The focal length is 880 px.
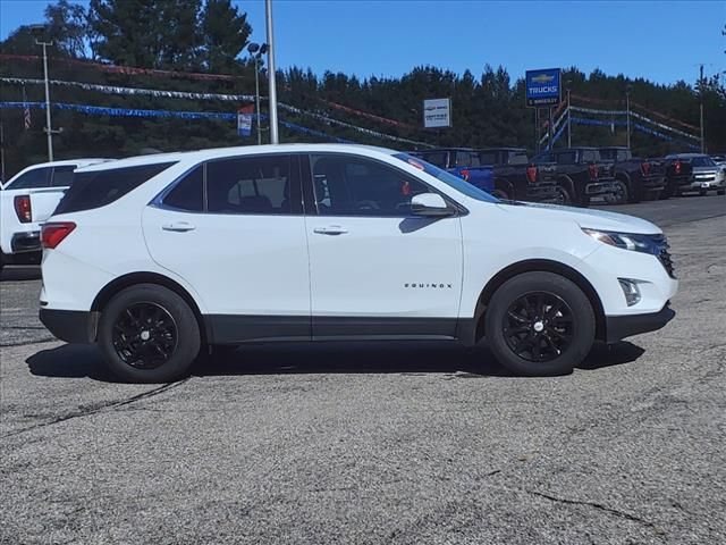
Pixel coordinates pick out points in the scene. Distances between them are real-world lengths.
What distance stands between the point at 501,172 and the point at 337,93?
4486 cm

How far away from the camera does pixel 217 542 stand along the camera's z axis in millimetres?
3844

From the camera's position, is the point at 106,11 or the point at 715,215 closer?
the point at 715,215

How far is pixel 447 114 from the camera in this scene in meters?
55.8

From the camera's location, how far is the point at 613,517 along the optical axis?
12.8 feet

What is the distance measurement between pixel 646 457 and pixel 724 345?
2.96m

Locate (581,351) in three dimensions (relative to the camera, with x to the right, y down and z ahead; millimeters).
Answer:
(1574, 568, 6324)

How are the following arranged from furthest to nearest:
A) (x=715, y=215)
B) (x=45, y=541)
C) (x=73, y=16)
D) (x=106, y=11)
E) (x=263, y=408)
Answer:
(x=73, y=16)
(x=106, y=11)
(x=715, y=215)
(x=263, y=408)
(x=45, y=541)

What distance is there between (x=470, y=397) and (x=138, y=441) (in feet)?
7.20

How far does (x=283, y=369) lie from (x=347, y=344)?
1089mm

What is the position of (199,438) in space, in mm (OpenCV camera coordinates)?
(-998, 1012, 5340)

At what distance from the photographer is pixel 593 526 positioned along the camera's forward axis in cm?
382

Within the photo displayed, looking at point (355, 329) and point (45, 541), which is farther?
point (355, 329)

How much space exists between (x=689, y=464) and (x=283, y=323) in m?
3.17

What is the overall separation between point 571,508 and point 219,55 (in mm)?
61505

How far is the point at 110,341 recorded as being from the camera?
6812 mm

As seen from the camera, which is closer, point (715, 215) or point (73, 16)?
point (715, 215)

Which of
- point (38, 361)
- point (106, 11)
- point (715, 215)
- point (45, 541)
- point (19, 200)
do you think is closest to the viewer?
point (45, 541)

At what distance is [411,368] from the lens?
706cm

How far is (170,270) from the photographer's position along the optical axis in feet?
21.9

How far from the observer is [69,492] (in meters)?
4.54

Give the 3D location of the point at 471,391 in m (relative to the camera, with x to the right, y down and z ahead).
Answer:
(0.76, 0.83, 6.17)

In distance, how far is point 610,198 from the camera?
97.2ft
